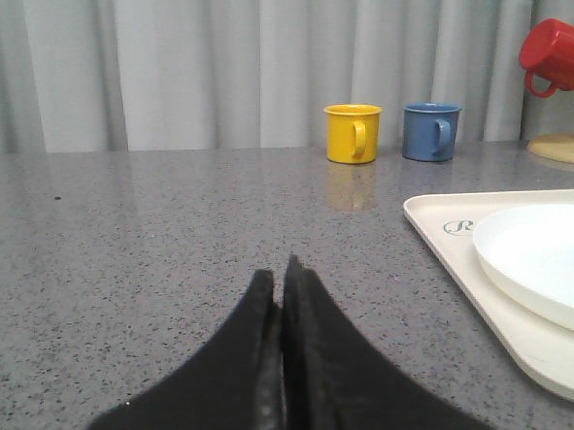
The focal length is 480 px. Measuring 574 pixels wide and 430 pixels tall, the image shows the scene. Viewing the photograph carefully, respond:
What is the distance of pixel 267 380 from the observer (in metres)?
0.076

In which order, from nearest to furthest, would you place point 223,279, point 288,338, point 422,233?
point 288,338 → point 223,279 → point 422,233

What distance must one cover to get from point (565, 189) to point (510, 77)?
0.302 metres

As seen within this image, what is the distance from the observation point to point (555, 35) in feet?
1.870

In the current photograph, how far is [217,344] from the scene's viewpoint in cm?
8.4

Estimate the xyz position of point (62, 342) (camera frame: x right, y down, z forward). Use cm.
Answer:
(-12.7, 7.2, 27.6)

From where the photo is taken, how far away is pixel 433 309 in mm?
298

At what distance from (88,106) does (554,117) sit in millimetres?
693

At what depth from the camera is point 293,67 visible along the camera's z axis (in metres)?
0.677

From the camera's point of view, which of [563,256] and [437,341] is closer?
[437,341]

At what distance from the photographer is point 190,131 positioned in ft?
2.296

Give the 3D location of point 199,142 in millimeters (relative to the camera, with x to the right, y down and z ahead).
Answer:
(-130, -109, 706)

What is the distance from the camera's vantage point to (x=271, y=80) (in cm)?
68.0

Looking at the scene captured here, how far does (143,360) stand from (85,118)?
1.711ft

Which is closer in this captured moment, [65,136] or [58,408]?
[58,408]

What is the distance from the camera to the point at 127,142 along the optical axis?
0.709 meters

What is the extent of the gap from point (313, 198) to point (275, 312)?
15.38 inches

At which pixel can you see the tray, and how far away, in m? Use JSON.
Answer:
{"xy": [441, 216], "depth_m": 0.438}
